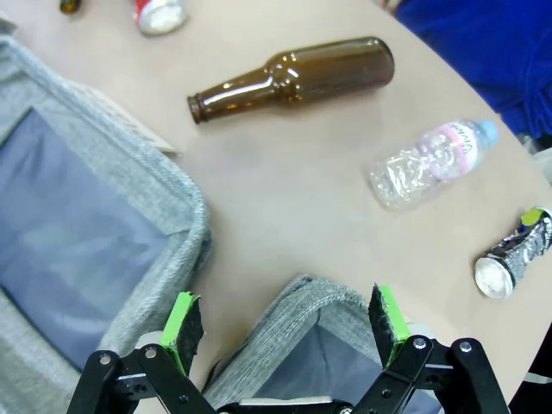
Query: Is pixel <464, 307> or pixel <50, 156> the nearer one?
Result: pixel <50, 156>
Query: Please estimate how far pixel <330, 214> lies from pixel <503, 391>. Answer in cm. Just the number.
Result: 35.3
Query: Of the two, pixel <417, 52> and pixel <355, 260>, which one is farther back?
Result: pixel <417, 52>
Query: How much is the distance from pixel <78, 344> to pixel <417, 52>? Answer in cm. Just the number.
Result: 49.2
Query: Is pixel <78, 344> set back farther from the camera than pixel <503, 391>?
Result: No
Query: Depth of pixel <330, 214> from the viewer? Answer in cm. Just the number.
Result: 28.5
